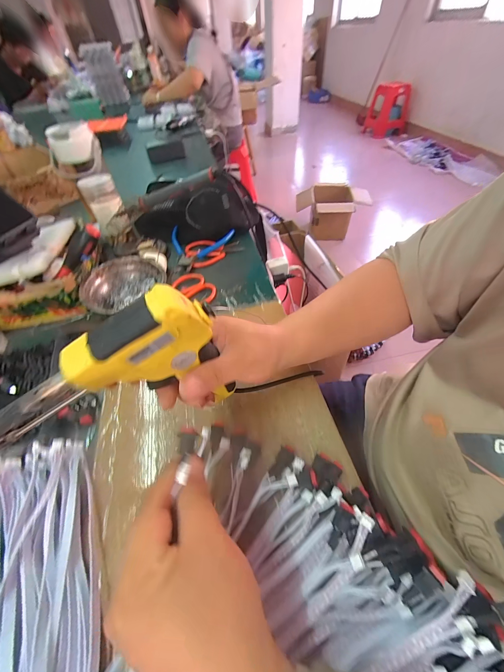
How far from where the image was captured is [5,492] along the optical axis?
0.781 ft

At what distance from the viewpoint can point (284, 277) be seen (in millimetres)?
567

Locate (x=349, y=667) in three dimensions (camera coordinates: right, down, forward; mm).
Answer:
(64, 216, 169)

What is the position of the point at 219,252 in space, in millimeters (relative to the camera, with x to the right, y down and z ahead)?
(-62, -161, 500)

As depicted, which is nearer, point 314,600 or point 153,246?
point 314,600

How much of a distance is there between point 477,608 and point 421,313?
259 millimetres

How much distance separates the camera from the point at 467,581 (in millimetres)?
176

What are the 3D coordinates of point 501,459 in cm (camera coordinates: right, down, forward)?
(20.3, 10.1, 21.1)

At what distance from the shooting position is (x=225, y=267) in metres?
0.492

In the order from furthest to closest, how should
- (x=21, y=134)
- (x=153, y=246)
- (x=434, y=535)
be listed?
(x=21, y=134)
(x=153, y=246)
(x=434, y=535)

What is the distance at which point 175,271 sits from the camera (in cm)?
47.1

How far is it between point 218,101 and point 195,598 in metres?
2.032

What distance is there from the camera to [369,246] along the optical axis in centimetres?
189.9

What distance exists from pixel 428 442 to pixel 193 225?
1.673ft

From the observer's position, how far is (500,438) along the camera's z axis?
217 millimetres

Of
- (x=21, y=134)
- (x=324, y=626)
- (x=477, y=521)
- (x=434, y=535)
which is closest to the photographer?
(x=324, y=626)

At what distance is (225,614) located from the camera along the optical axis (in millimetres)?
137

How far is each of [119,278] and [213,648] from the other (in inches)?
18.10

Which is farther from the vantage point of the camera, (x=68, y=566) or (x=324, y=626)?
(x=68, y=566)

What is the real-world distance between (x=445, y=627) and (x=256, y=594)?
12.8 cm

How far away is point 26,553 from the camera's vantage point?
0.708 ft

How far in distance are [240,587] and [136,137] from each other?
152.6 centimetres

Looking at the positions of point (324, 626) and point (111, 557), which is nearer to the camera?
point (324, 626)
